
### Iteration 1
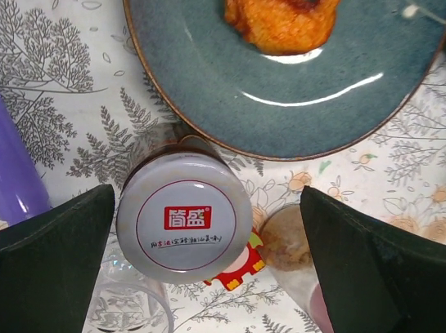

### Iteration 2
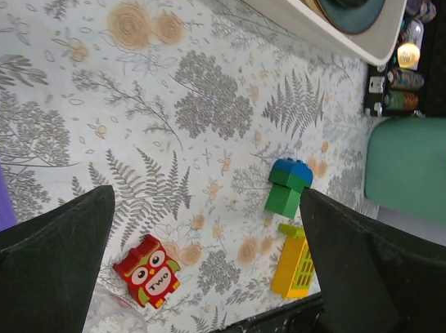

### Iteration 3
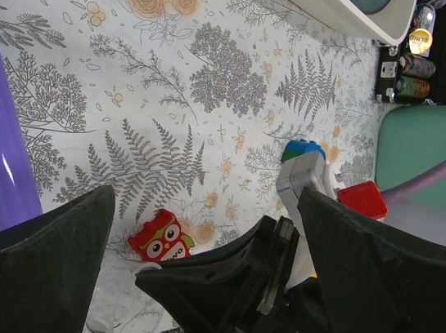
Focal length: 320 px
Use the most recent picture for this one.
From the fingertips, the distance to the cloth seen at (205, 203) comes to 21.9 cm.
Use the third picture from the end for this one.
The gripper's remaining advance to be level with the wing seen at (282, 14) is 10.3 cm.
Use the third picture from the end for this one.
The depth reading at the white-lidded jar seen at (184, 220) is 13.9 cm.
